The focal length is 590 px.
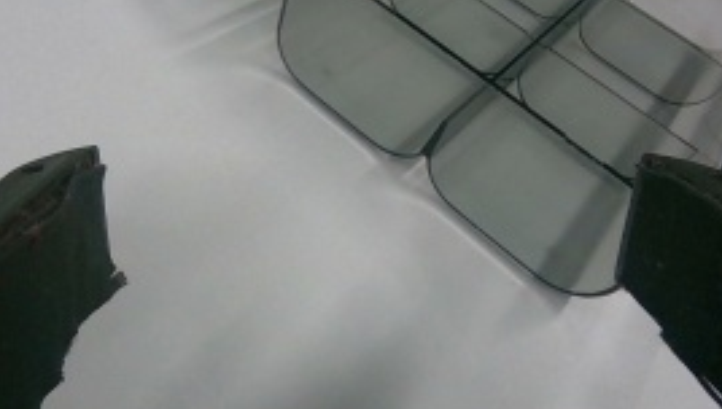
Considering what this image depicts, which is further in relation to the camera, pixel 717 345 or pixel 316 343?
pixel 316 343

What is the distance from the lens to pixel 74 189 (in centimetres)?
7.9

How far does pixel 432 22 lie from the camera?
0.736 ft

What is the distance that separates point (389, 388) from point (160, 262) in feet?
0.202

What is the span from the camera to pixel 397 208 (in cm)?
17.1

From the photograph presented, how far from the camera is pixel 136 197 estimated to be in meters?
0.146

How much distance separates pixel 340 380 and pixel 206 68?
0.102 meters

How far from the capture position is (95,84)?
162 millimetres

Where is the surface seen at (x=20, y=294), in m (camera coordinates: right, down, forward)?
(-0.040, 0.011, 0.066)

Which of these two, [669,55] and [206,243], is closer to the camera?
[206,243]

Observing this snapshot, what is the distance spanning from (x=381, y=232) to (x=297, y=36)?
6.4 cm

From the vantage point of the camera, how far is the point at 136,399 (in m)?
0.120

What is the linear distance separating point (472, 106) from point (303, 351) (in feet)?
0.241

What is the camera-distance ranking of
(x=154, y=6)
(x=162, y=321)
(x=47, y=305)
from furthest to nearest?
(x=154, y=6), (x=162, y=321), (x=47, y=305)

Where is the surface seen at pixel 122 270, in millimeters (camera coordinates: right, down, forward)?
(-56, 16, 134)

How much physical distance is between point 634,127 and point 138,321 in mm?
186

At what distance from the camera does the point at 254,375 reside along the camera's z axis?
0.430 ft

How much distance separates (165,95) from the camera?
16.7 cm

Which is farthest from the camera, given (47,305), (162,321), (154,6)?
(154,6)

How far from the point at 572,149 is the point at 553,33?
0.094 meters

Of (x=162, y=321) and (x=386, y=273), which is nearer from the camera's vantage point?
(x=162, y=321)

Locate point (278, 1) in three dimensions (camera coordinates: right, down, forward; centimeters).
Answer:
(-3.0, -7.5, 20.8)

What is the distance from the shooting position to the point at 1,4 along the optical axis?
0.549 ft
